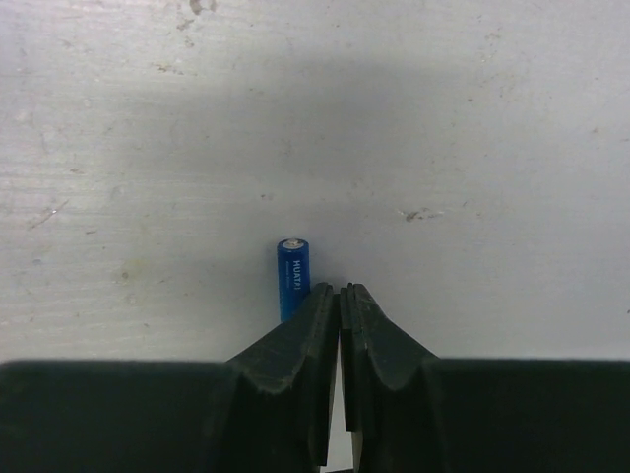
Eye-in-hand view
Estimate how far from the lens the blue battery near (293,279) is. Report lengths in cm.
~14 cm.
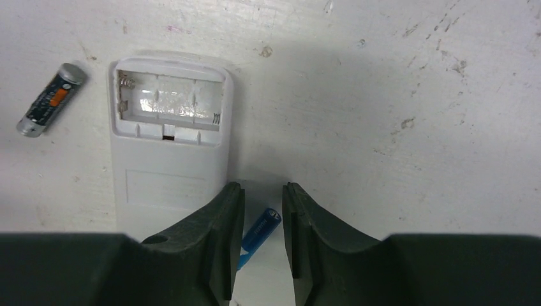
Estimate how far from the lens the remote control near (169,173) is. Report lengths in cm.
~13 cm.
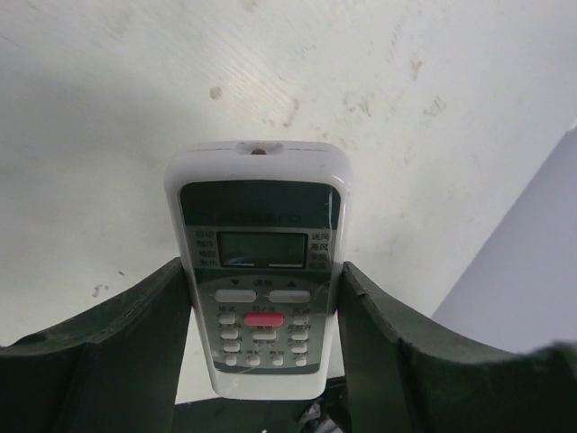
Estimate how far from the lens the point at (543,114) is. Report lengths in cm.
~61 cm.
